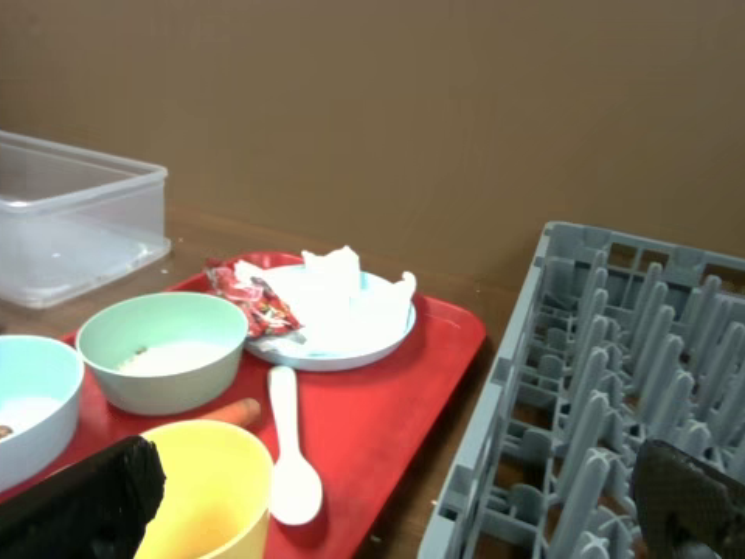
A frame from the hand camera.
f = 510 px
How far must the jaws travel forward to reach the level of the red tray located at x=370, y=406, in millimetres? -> 247 millimetres
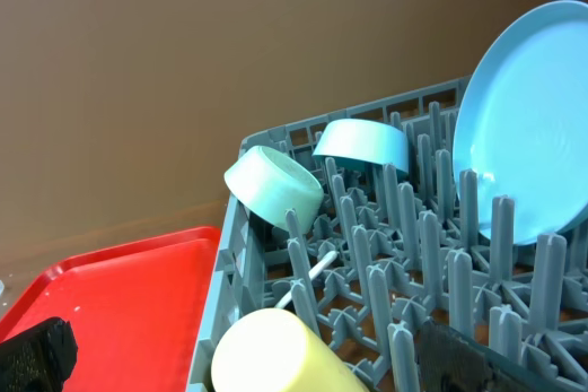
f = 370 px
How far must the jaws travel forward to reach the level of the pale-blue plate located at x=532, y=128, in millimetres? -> 240 millimetres
